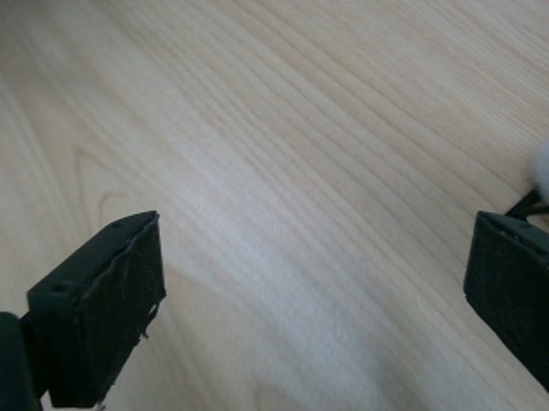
The surface at (266,278) is further than the surface at (525,353) by how much, in cm? Tell me briefly.
Answer:
The surface at (266,278) is 7cm farther back.
How far does the surface at (180,247) lie from the point of view of this shot, in cm? Tell me briefly.
Answer:
Roughly 15cm.
Give me the range from the camera to the surface at (347,321). (in cm) Tell me briefly.
Answer:
13cm from the camera.
What's the 3D distance the surface at (525,353) to the surface at (484,19), in cm? Tell me briefly.
Answer:
Roughly 21cm in a straight line.
By what amount is the surface at (170,259) deeper than the surface at (488,302), in cm? Tell me briefly.
Answer:
6cm behind.
Tell me the distance from the viewpoint to the surface at (484,19). (in cm) Tell me briefly.
Answer:
Around 21cm.
How much is the distance from the surface at (266,278) to the surface at (488,302), in cm? Tell me briefly.
Answer:
About 8cm.
